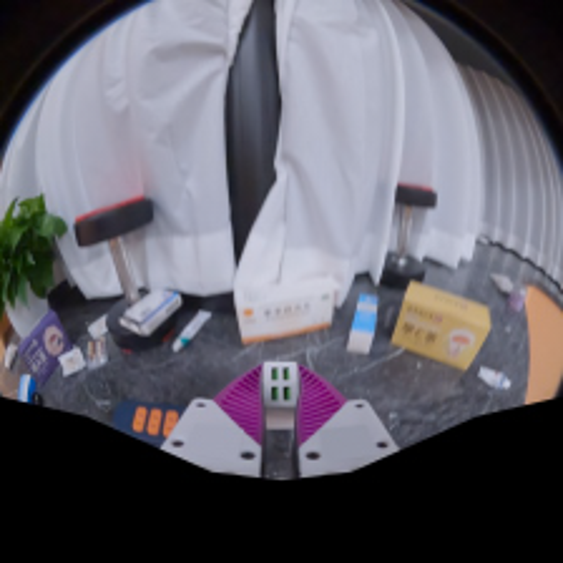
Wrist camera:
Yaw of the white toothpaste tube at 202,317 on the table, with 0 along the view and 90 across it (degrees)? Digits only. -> 12
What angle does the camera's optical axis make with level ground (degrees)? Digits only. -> 28
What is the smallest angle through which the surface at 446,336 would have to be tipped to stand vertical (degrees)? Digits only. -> 1
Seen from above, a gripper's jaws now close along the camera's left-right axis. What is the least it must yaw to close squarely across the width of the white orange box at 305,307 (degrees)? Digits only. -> 75
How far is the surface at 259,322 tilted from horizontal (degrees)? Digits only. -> 88
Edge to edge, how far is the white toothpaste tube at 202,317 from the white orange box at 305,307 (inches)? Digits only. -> 4
